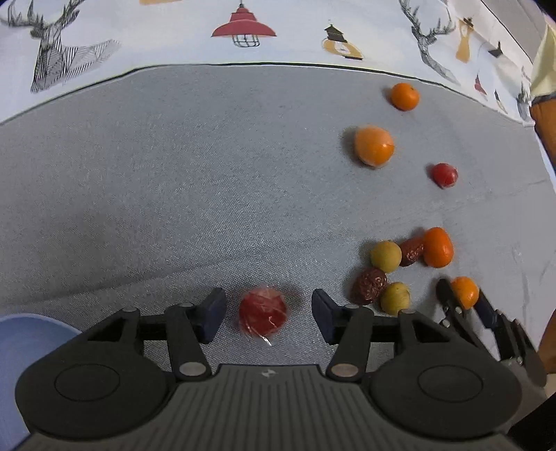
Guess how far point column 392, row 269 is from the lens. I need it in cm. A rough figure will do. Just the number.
18
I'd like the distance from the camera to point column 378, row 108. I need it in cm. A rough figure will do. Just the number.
26
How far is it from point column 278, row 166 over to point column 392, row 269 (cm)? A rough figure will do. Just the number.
12
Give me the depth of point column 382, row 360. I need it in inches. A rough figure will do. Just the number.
7
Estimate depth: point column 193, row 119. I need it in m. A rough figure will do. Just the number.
0.20
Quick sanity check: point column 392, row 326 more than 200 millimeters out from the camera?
Nope
